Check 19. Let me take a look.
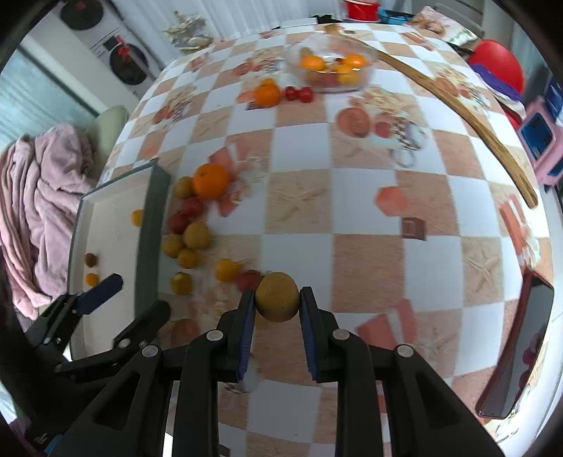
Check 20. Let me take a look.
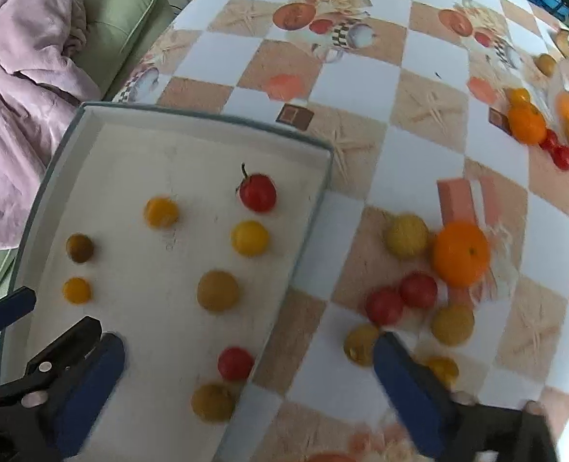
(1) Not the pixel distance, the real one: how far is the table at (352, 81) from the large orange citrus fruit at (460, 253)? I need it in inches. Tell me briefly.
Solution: Roughly 6.0 inches in a straight line.
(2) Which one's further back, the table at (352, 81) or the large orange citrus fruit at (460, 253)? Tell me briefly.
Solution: The table.
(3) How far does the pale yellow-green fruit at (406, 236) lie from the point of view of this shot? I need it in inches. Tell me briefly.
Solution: I'd say 6.3 inches.
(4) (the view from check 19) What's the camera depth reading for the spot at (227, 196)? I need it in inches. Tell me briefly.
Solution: I'd estimate 8.8 inches.
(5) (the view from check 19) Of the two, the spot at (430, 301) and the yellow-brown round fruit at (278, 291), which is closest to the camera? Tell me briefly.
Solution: Should be the yellow-brown round fruit at (278, 291).
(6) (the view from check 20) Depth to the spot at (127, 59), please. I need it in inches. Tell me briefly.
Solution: About 22.0 inches.
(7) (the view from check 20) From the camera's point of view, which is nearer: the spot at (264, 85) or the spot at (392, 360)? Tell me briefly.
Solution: I'd say the spot at (392, 360).
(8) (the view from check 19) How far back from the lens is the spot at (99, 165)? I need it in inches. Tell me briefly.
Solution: It's 22.4 inches away.
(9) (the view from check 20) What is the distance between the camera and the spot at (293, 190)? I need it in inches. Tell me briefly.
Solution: I'd say 7.5 inches.
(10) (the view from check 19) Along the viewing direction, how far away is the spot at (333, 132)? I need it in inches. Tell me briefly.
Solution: Looks like 8.3 inches.
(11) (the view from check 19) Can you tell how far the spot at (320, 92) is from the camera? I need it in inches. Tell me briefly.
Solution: Depth: 9.1 inches.
